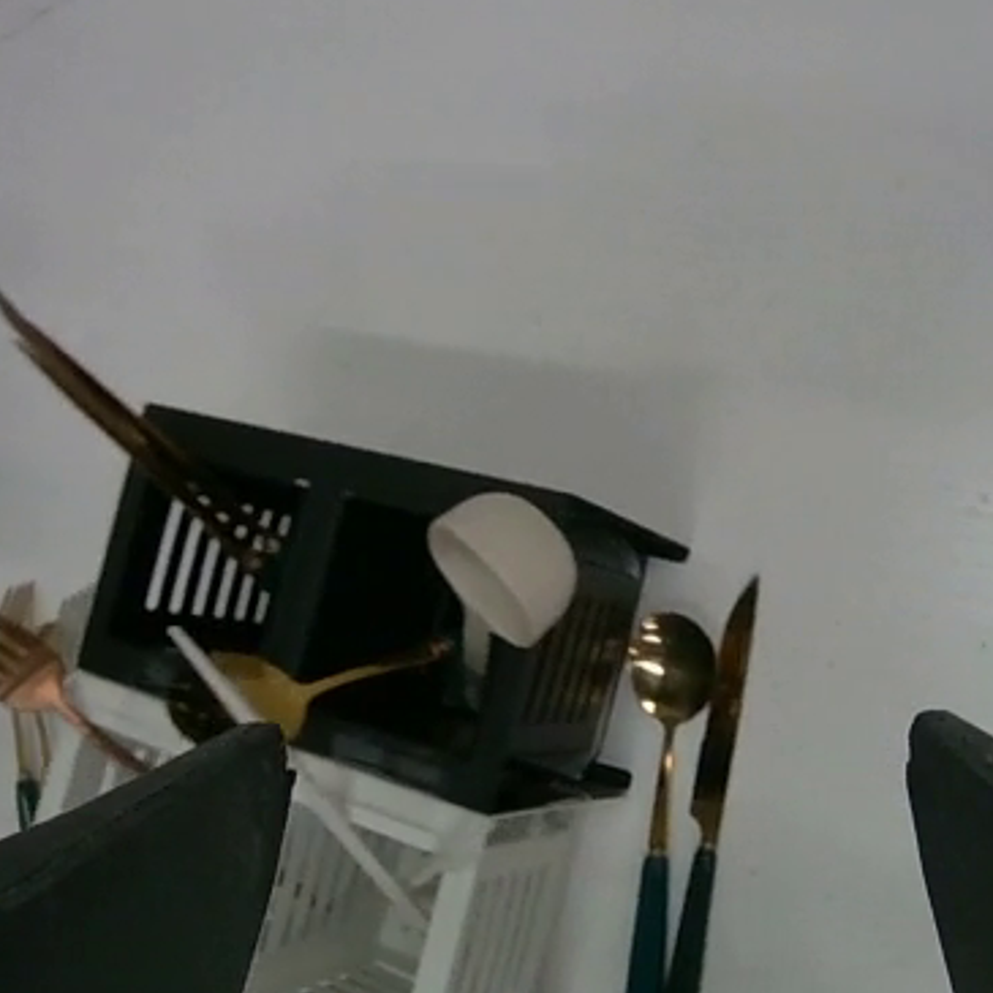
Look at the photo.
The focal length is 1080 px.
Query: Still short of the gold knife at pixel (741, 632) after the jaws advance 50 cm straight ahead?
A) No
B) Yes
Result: A
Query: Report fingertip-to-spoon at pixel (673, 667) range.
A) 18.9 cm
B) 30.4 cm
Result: B
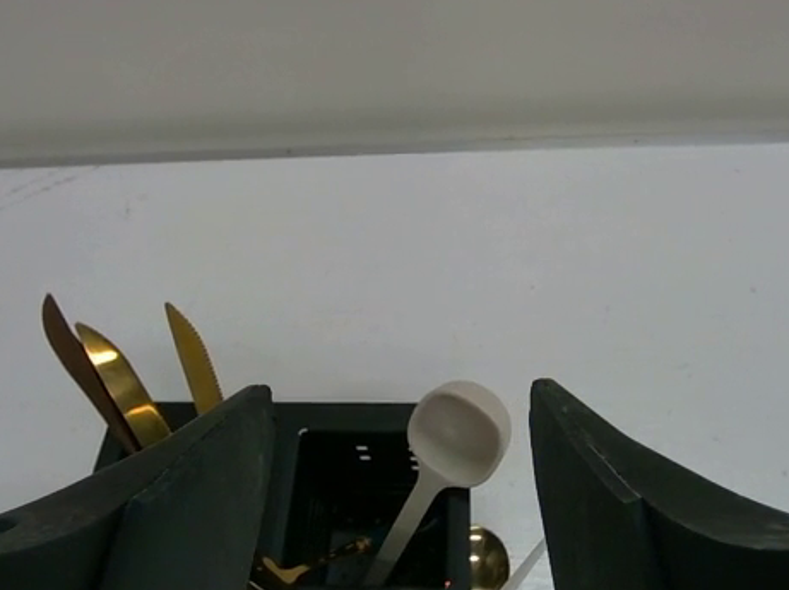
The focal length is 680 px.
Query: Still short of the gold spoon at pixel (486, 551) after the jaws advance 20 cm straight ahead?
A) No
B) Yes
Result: A
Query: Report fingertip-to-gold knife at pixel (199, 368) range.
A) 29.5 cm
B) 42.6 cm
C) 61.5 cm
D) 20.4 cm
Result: D
